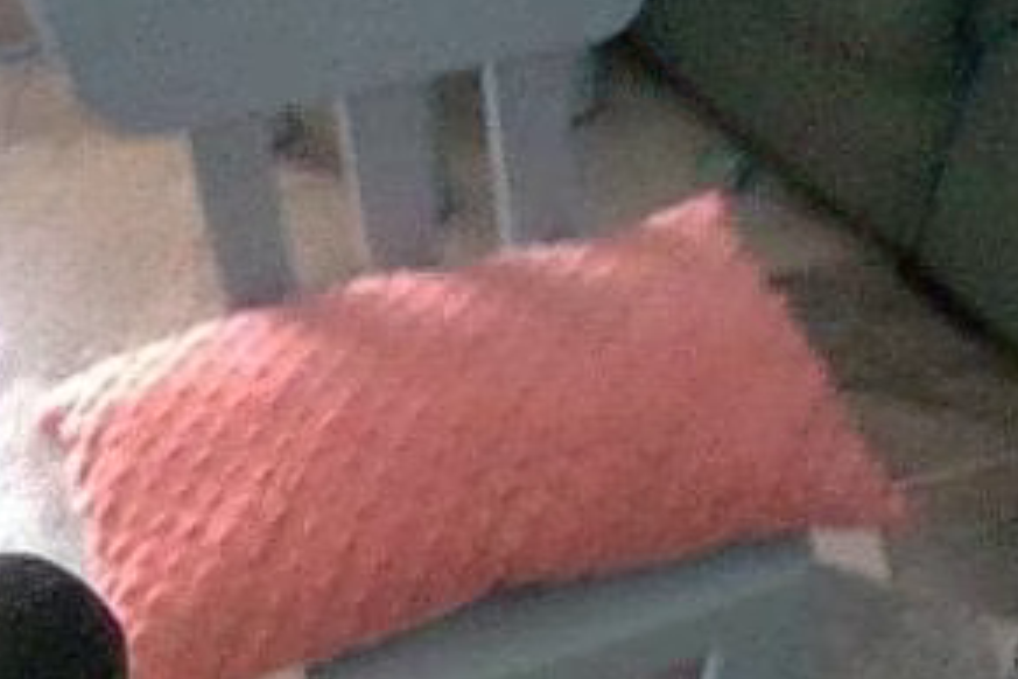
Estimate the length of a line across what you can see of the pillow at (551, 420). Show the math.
Real size ≈ 40.7 cm
Edges: (88, 550), (809, 348)
Size in pixels = sqrt((809 - 88)^2 + (550 - 348)^2) = 749 px
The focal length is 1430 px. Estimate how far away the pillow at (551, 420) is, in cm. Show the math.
Distance = focal length * real size / size in pixels = 1430 * 40.7 / 749 = 77.7 cm
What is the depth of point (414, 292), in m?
0.827
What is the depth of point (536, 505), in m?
0.725
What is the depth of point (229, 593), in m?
0.709
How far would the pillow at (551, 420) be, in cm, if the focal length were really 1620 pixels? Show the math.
Distance = focal length * real size / size in pixels = 1620 * 40.7 / 749 = 88.0 cm
